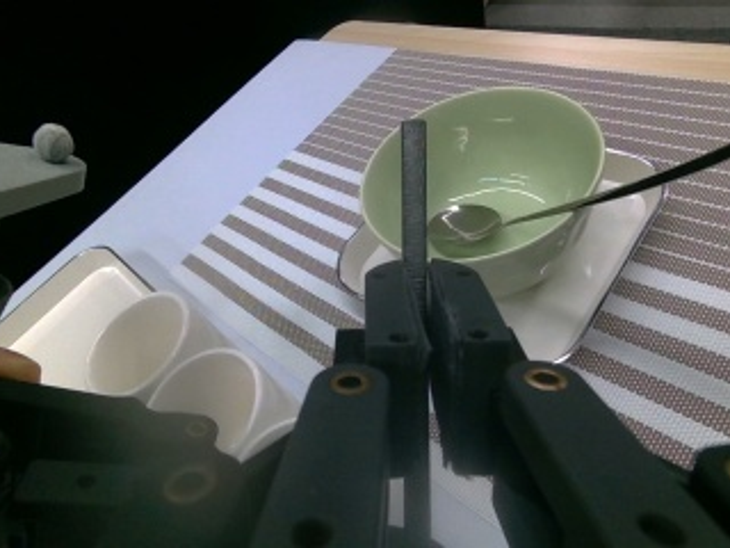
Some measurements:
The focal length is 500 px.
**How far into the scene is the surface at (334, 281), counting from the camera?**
About 32.3 cm

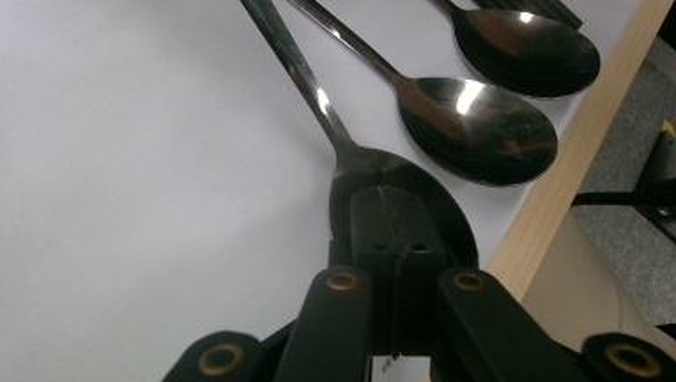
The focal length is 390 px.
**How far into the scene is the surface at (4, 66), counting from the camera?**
About 10.2 cm

